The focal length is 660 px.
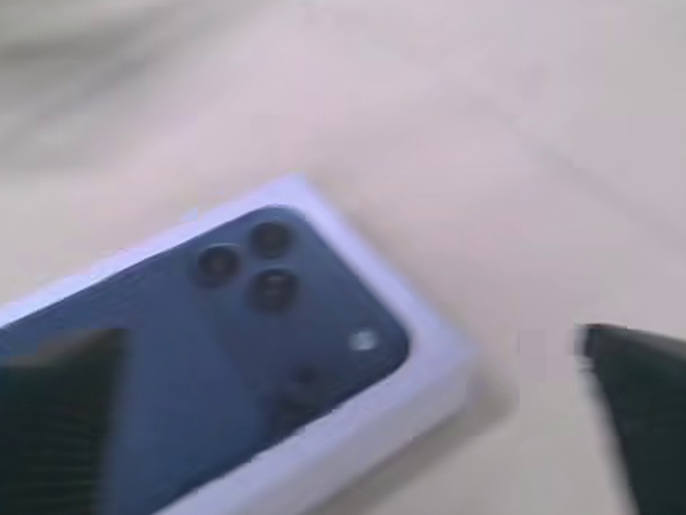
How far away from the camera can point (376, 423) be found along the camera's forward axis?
16.4 cm

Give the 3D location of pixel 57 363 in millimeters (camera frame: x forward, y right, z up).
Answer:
(76, -34, -13)

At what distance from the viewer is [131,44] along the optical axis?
341 mm

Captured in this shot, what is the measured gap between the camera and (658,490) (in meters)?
0.08

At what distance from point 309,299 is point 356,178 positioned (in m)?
0.09

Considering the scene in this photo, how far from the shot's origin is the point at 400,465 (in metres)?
0.17

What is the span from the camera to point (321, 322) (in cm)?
18.0

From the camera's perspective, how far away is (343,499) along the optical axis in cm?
16.4

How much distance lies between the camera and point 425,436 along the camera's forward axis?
17.4cm

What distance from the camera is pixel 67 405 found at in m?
0.07

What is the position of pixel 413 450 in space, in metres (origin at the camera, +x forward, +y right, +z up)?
(0.172, 0.018, -0.051)

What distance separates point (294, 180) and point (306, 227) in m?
0.02

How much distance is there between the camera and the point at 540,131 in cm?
28.3

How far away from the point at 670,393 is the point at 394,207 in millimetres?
170

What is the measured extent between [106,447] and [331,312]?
0.10m

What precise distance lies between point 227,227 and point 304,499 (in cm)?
8.7

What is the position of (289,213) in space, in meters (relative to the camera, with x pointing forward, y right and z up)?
(0.210, -0.017, 0.013)

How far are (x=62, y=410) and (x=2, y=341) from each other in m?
0.12
